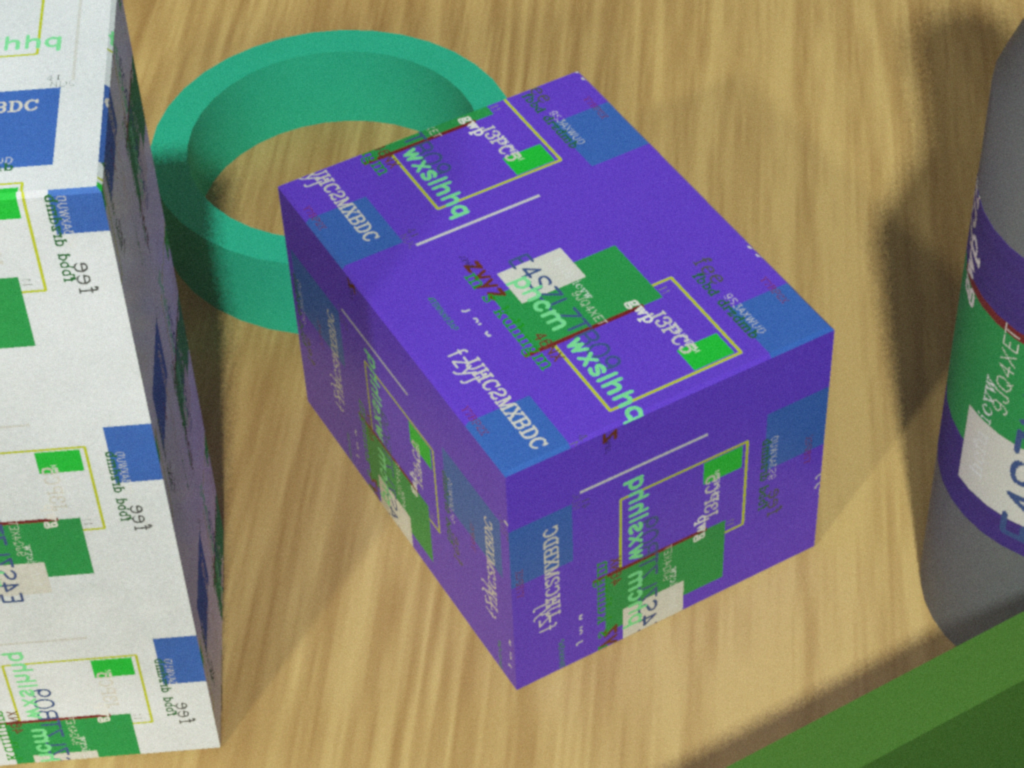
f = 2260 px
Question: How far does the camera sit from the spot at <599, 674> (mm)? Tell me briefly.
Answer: About 493 mm from the camera.

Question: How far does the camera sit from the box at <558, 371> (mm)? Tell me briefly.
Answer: About 460 mm from the camera.

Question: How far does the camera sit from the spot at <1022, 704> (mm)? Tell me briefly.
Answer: About 402 mm from the camera.

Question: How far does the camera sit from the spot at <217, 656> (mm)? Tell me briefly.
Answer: About 491 mm from the camera.

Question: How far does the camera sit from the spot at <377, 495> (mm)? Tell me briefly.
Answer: About 530 mm from the camera.

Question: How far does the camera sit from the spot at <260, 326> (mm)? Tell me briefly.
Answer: About 574 mm from the camera.

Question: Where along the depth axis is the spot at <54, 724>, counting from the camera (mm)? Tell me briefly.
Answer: It's about 472 mm away.

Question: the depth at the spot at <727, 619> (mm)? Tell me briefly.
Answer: 503 mm.

